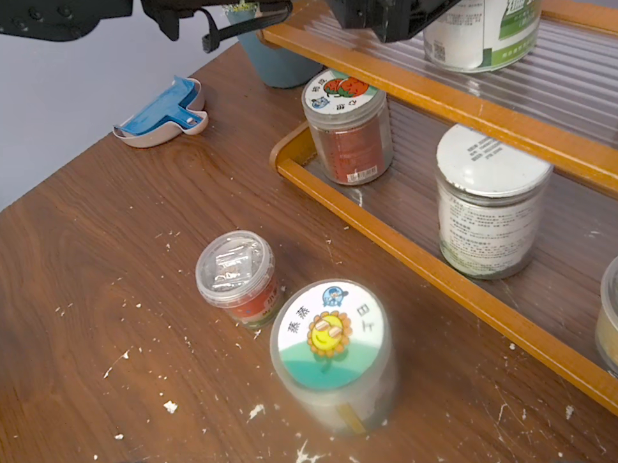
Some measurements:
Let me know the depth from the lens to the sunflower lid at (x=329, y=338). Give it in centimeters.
29.6
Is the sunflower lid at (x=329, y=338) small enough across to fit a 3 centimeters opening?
Nope.
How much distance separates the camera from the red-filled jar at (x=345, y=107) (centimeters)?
41.0
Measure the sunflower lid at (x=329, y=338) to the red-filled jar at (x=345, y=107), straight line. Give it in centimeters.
21.6
